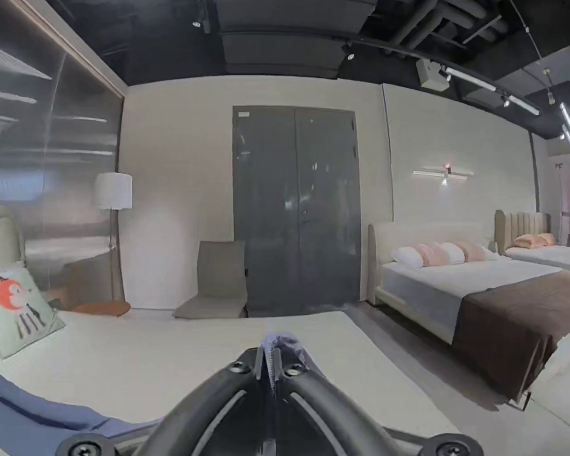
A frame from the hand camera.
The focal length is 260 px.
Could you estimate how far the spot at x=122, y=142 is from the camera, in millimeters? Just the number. 2565
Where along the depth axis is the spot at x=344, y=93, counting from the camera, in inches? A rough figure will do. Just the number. 113
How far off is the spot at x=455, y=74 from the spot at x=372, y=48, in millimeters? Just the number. 1280
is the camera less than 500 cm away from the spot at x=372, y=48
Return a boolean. true
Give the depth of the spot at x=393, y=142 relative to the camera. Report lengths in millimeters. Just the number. 2946
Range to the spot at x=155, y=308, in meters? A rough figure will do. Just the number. 2.63
